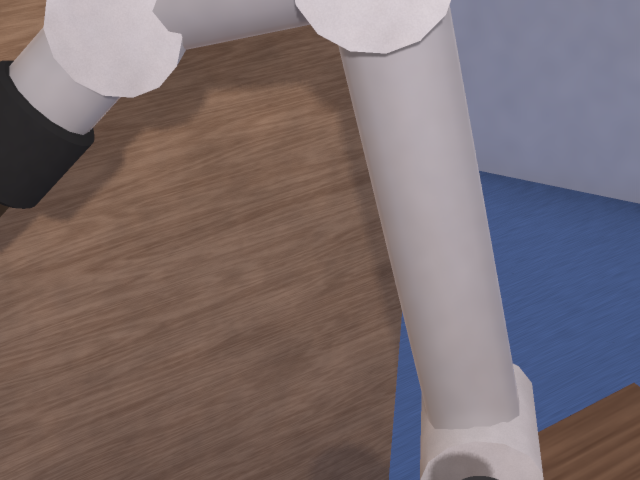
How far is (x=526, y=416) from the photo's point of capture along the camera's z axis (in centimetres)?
58.6

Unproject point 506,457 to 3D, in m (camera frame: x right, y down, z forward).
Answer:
(0.105, 0.122, 0.559)

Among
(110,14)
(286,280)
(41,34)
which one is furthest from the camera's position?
(286,280)

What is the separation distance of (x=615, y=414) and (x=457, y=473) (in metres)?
0.28

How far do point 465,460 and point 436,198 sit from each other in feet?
0.54

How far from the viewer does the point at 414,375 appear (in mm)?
2051

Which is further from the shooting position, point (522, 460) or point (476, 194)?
point (522, 460)

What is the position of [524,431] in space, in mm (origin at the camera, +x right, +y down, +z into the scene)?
(118, 110, 572)

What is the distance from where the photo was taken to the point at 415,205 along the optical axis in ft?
1.61

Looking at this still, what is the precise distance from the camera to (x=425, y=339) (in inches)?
21.26

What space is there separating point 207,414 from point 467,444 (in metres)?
0.51

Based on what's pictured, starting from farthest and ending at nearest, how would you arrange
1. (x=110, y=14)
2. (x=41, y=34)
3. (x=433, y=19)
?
1. (x=41, y=34)
2. (x=110, y=14)
3. (x=433, y=19)

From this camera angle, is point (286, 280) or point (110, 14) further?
point (286, 280)

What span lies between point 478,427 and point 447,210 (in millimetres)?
144

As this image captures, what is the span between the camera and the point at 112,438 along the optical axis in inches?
37.97

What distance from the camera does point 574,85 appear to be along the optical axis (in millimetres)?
2567

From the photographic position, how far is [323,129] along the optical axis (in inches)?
36.68

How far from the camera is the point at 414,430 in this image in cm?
191.4

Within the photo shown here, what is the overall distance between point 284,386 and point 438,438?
51.1 centimetres

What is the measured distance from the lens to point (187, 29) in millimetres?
495

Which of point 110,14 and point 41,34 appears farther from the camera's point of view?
point 41,34

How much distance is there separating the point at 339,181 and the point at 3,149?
0.48 m

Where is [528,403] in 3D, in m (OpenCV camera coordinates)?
(0.126, 0.099, 0.601)
